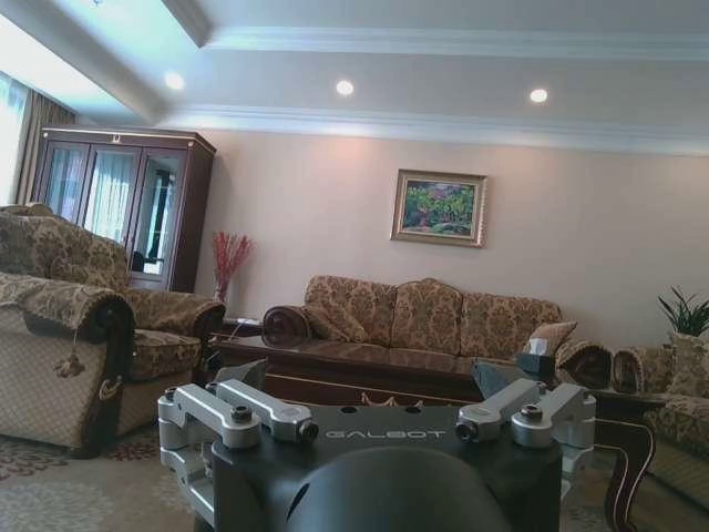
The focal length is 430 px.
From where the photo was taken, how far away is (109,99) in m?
3.820

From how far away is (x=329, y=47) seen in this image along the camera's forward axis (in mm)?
3056

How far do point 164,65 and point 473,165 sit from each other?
2760 millimetres

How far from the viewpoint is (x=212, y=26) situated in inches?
124.03

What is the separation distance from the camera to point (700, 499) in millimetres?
1844

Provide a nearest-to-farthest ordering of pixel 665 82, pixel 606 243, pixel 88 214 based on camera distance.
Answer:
1. pixel 665 82
2. pixel 606 243
3. pixel 88 214

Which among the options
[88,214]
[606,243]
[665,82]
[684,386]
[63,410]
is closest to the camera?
[63,410]

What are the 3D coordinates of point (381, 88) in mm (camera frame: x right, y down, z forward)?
(275, -1479, 3527)

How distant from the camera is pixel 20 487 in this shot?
1407 mm

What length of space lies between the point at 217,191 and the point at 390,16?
2.226 m

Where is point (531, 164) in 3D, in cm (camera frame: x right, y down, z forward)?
(159.9, -91.3, 376.3)

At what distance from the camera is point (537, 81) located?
3156 millimetres

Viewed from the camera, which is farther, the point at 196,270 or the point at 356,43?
the point at 196,270

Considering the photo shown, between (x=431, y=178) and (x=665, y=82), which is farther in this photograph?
(x=431, y=178)

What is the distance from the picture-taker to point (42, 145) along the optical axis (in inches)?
158.23

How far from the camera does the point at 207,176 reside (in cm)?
409.9

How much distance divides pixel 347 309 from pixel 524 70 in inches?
86.43

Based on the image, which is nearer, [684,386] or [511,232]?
[684,386]

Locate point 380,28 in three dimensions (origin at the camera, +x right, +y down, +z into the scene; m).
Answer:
(0.224, -1.661, 2.967)

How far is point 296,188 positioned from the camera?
4049 millimetres

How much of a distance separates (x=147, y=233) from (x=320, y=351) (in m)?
2.693

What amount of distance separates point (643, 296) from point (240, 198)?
11.796 ft

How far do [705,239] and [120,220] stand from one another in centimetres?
497.0
